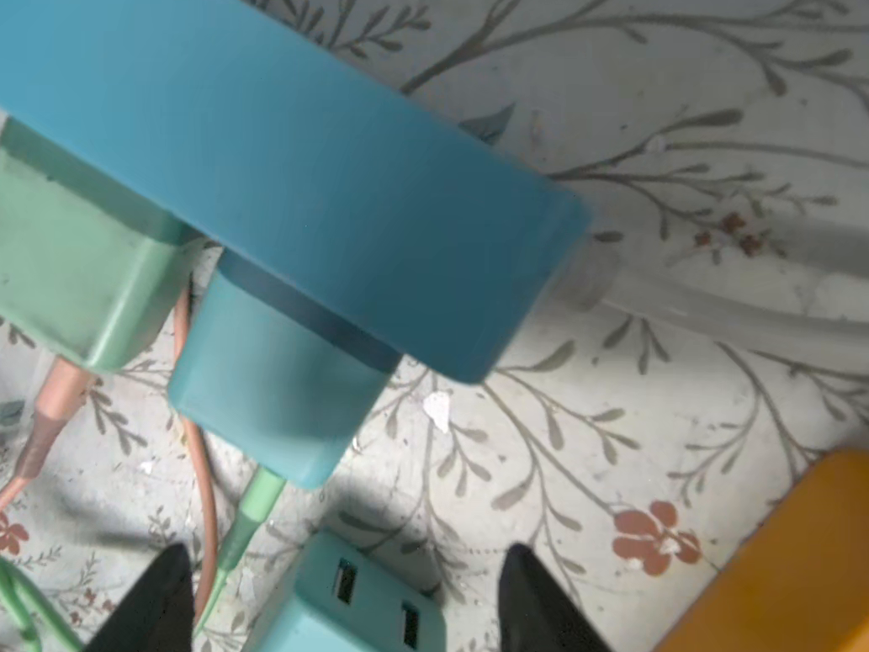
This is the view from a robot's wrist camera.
Query: how far do the fingers have to go forward to get to the teal adapter at (278, 380)
Result: 3.0 centimetres.
Query: how far do the fingers have to go forward to get to the teal plastic charger cube at (76, 261)
Result: 3.9 centimetres.
Query: How far is the teal adapter at (278, 380) displaced sideways from the gripper fingers?
Result: 1.6 centimetres left.
